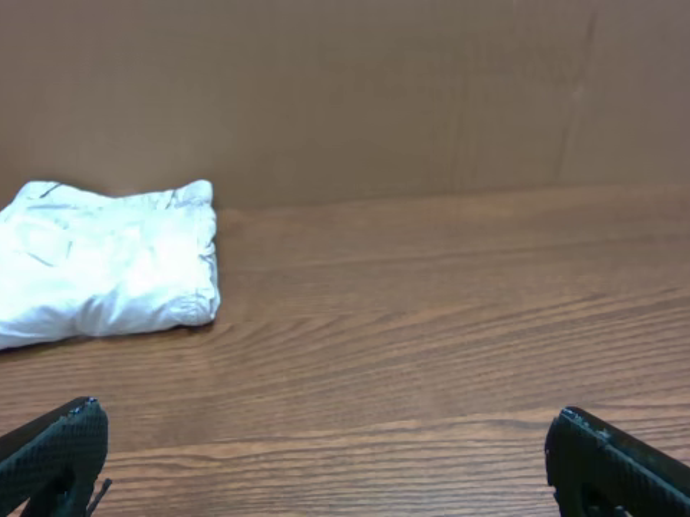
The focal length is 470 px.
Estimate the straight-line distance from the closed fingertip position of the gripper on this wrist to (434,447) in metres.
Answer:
0.220

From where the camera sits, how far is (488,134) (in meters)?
0.593

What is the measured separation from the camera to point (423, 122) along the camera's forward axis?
1.890ft

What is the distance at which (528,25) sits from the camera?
1.745 feet

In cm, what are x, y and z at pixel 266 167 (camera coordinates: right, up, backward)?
(-9.9, 11.5, -58.5)

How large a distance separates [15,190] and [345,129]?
41.9cm

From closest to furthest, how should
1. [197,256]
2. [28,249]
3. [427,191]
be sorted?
[197,256] → [28,249] → [427,191]

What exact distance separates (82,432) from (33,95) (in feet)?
1.853

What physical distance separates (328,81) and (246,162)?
140 millimetres

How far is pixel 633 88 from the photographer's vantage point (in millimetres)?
584

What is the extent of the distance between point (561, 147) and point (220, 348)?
50.0 cm

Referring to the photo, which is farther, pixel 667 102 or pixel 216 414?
pixel 667 102

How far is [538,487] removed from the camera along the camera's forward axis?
265 millimetres

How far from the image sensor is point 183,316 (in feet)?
1.243

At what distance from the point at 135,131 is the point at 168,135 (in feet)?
0.126

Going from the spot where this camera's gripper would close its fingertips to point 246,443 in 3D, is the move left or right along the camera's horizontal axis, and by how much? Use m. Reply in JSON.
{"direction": "left", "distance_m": 0.059}

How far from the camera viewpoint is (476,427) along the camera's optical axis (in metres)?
0.302

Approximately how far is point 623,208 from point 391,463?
474mm

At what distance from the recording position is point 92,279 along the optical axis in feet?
1.310

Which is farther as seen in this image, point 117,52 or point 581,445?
point 117,52

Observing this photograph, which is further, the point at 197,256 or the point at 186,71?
the point at 186,71

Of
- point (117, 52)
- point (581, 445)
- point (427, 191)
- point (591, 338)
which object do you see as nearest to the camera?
point (581, 445)

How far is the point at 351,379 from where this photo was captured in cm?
34.2

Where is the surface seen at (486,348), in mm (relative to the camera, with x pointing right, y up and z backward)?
(111, -70, -368)

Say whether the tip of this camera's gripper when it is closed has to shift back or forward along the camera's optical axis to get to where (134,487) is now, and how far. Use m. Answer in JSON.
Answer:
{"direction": "forward", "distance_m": 0.173}

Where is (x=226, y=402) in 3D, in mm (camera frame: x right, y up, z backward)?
(-83, -101, -325)

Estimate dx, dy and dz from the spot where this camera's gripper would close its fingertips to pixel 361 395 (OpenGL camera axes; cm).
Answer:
(1.5, -6.2, -23.3)
